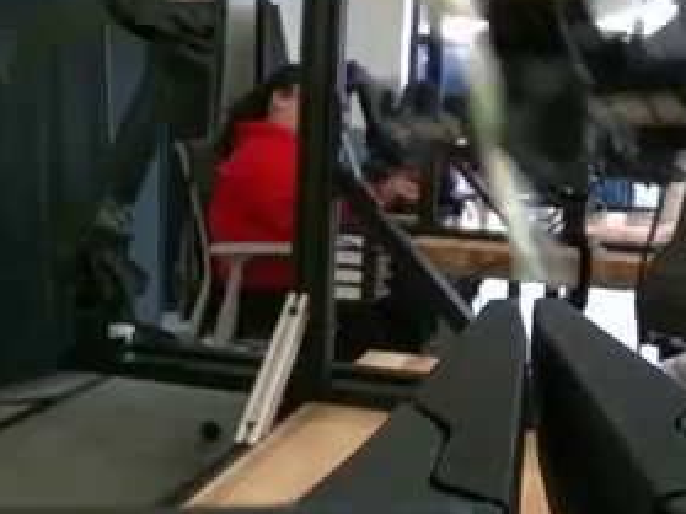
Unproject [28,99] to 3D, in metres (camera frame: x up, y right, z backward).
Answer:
(0.591, -1.147, -3.129)

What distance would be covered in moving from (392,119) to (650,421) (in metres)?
0.42

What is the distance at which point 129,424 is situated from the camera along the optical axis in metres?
2.92

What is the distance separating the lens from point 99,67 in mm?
3471

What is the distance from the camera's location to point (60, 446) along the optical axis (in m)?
2.75

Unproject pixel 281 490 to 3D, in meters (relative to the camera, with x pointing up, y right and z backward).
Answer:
(-0.171, -0.042, -0.615)

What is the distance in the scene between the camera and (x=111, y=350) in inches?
34.82

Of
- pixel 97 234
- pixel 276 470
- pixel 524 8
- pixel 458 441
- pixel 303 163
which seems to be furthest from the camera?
pixel 97 234

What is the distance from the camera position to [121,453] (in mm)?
2677

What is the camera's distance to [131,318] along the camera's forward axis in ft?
2.91

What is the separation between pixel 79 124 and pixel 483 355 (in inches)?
138.23

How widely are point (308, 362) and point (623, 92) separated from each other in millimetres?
448

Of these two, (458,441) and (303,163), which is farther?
(303,163)

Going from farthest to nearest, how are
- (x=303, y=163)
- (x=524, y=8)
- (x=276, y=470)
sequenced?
1. (x=303, y=163)
2. (x=276, y=470)
3. (x=524, y=8)

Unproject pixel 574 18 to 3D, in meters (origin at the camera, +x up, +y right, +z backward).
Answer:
(0.136, 0.132, -0.436)

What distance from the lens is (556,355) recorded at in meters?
0.09

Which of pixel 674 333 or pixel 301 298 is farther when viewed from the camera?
pixel 301 298

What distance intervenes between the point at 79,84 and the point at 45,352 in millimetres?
1066

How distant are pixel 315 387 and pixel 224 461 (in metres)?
0.15

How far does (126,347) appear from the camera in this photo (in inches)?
34.88

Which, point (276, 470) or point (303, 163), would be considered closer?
point (276, 470)

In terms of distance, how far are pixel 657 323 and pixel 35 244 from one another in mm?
2893

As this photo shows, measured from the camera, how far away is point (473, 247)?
1.73 metres
